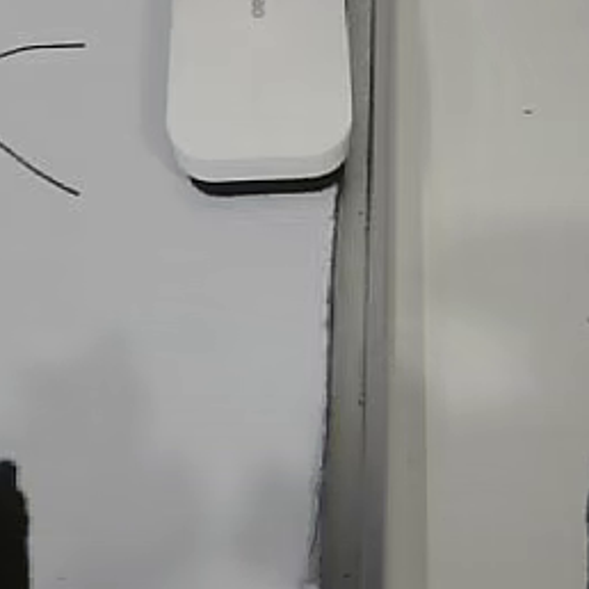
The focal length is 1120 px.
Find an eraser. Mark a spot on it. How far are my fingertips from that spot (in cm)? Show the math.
Where the fingertips would meet: at (302, 533), depth: about 12.1 cm
Eraser: at (254, 44), depth: about 40.7 cm
Ahead = object depth - fingertip depth = 40.7 - 12.1 = 28.6 cm
Right of the fingertips: about -2.0 cm
Down from the fingertips: about -11.8 cm
Distance = sqrt(ahead^2 + right^2 + down^2) = sqrt(28.6^2 + (-2.0)^2 + (-11.8)^2) = 31.0 cm
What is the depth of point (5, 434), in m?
0.348
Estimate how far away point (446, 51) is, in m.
0.448
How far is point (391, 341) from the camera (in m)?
0.373
